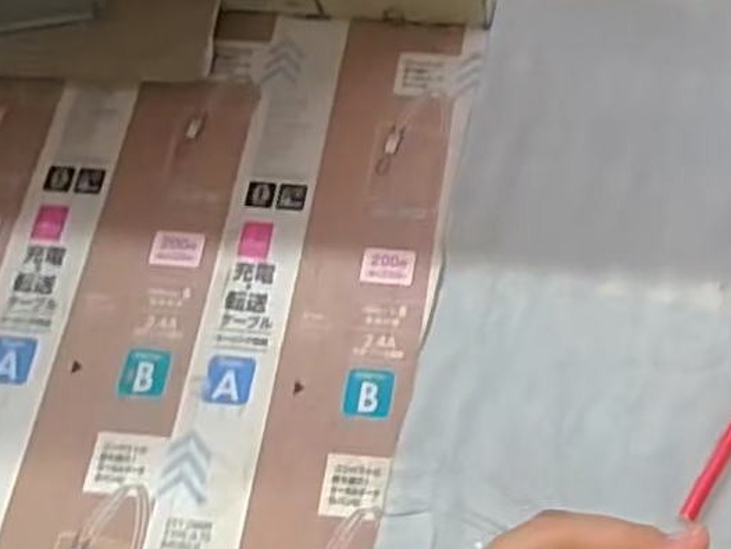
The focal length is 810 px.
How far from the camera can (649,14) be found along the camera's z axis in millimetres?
375

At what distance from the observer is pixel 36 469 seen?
374 millimetres

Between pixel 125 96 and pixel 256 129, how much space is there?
69 millimetres

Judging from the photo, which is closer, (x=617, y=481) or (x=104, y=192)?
(x=617, y=481)

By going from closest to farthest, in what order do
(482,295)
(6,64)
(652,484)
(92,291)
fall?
(652,484) → (482,295) → (92,291) → (6,64)

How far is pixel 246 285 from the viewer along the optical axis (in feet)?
1.24

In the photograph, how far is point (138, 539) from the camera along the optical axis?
35.5 centimetres

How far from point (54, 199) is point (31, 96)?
5.7cm

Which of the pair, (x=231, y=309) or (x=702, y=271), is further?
(x=231, y=309)

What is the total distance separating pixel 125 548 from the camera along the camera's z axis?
35.5 cm

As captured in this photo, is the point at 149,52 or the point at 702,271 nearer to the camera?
the point at 702,271

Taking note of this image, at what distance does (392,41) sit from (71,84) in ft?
0.51

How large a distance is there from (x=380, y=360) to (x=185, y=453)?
0.09 meters

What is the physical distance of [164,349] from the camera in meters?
0.38

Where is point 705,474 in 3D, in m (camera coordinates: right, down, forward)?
(0.135, 0.080, 0.309)

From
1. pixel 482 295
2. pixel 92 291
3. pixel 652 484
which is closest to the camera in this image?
pixel 652 484

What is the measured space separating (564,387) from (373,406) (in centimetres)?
8.0

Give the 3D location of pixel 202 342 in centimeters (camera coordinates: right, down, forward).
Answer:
(-6.6, 2.8, 37.5)

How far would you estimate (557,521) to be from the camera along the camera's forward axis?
221 millimetres

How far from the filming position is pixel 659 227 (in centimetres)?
34.3

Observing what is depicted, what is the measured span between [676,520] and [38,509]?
0.25 metres

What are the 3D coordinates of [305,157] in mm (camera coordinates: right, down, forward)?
(-26, -56, 393)

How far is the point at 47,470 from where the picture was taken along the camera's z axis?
0.37 metres
